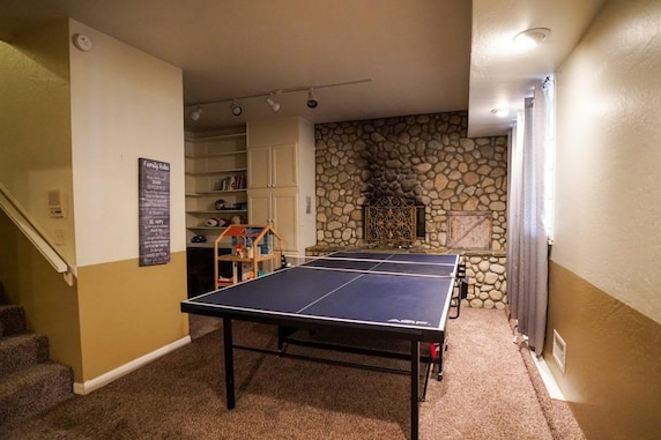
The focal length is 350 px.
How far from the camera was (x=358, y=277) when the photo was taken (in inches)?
104

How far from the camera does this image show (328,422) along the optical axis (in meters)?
2.04

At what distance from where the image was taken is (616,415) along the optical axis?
1.43 meters

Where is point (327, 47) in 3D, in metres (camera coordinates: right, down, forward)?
(-0.02, -1.36, 2.79)

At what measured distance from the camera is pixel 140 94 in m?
2.88

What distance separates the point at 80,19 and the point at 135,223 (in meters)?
1.44

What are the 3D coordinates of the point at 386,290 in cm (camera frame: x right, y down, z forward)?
(36, 45, 221)

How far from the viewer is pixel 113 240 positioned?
8.75ft

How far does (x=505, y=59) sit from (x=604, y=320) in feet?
5.43

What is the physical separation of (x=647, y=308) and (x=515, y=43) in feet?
5.19

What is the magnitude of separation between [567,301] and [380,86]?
2.58m

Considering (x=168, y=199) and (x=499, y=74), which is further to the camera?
(x=168, y=199)

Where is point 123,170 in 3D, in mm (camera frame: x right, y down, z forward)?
(-1580, -378, 2737)

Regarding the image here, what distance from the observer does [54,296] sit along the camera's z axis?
2.53 meters

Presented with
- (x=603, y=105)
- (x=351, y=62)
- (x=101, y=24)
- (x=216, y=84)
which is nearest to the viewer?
(x=603, y=105)

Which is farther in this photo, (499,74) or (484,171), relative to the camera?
(484,171)

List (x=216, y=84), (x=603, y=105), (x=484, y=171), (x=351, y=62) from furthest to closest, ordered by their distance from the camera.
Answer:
(x=484, y=171), (x=216, y=84), (x=351, y=62), (x=603, y=105)

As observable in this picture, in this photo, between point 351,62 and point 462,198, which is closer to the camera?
point 351,62

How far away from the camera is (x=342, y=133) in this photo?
5112 mm

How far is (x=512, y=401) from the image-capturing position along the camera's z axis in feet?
7.21

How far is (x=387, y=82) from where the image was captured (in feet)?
11.5

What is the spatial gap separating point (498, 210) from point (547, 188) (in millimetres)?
2010

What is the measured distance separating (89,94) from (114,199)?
0.74 m
